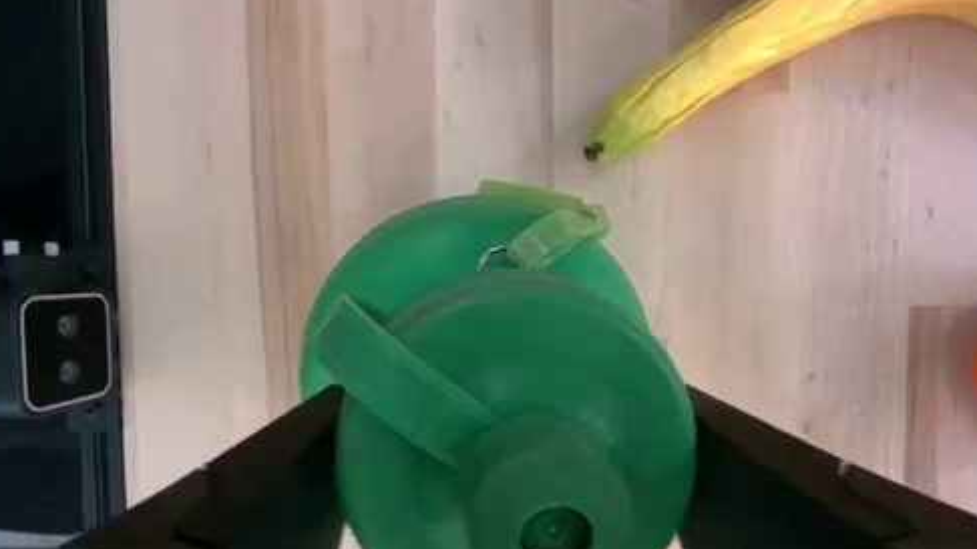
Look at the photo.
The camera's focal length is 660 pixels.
* **sideways and up-down gripper shift to the banana at pixel <861, 21> (centimetres):** right: 12.2, up: 6.9
* **measured depth of the banana at pixel <861, 21> (centimetres):** 21.3
